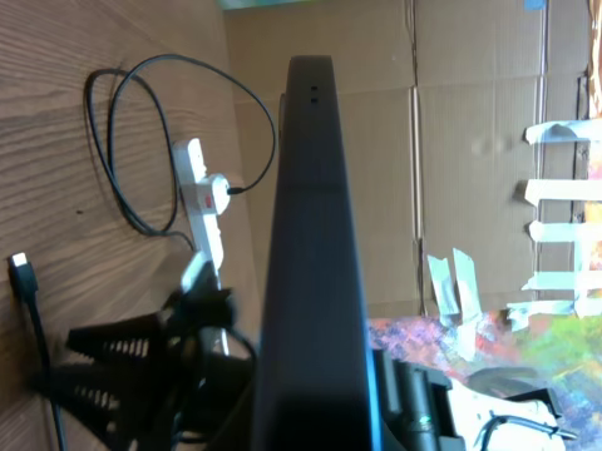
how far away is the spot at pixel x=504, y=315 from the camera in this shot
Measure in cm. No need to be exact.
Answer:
112 cm
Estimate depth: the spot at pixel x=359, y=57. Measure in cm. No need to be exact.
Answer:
96 cm
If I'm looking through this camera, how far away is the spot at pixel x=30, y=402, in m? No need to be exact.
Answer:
0.28 m
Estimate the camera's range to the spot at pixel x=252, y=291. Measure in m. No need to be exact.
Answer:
1.04 m
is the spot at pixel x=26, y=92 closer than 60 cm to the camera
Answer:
Yes
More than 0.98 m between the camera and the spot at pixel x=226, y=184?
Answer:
No
